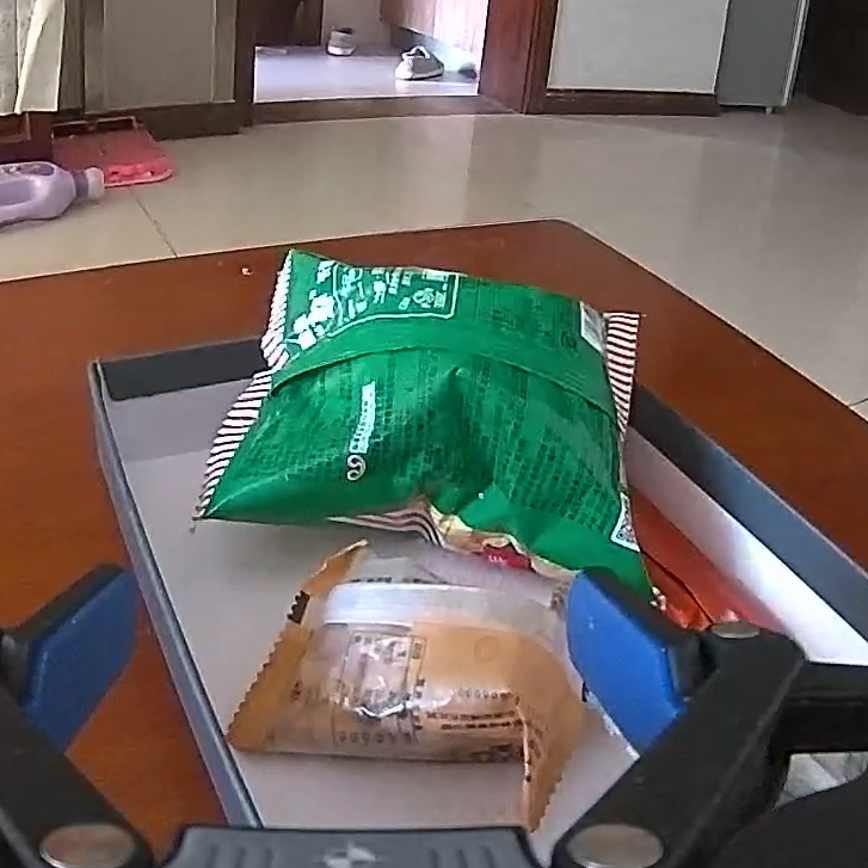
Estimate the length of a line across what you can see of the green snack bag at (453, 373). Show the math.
True size ~ 7.1 cm
Opposite edges: (426, 536), (470, 276)
Size in pixels = sqrt((470 - 426)**2 + (536 - 276)**2) = 264 px
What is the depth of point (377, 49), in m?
3.522
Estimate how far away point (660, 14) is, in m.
2.706
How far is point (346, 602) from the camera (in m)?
0.198
